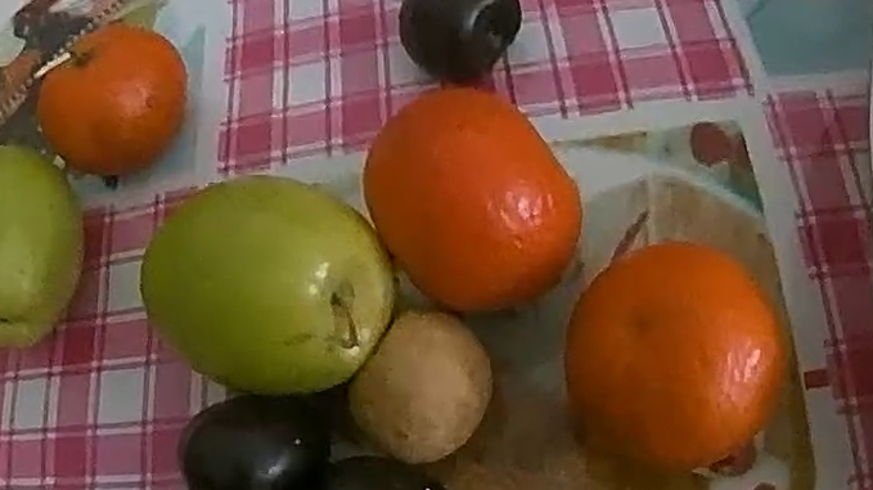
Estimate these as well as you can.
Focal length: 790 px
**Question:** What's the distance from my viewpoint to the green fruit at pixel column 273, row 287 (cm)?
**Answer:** Around 12.6 cm.

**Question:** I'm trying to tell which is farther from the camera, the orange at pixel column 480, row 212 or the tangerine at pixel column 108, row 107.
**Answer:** The tangerine.

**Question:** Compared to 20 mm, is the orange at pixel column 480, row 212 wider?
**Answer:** Yes.

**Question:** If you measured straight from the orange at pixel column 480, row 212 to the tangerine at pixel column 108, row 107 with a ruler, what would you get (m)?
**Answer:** Around 0.092 m.

